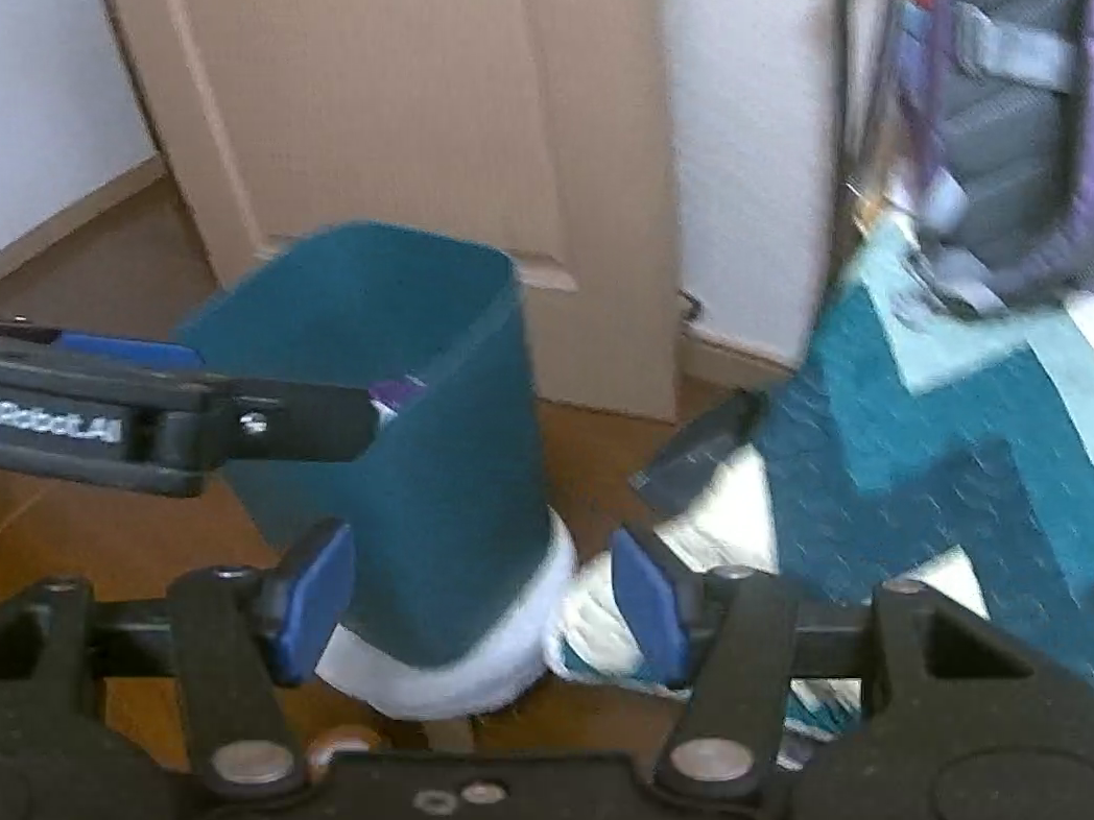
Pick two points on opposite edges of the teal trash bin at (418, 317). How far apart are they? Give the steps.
True size ≈ 43.8 cm
Opposite edges: (322, 233), (482, 707)
Size in pixels = √((482 - 322)² + (707 - 233)²) = 500 px
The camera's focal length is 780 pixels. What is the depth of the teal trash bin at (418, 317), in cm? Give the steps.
Distance from the camera = focal length · true size / size in pixels = 780 · 43.8 / 500 = 68.3 cm
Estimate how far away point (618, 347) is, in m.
1.015
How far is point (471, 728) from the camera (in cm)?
71.7
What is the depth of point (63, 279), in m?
1.935
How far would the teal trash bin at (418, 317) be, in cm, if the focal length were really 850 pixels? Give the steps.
Distance from the camera = focal length · true size / size in pixels = 850 · 43.8 / 500 = 74.5 cm
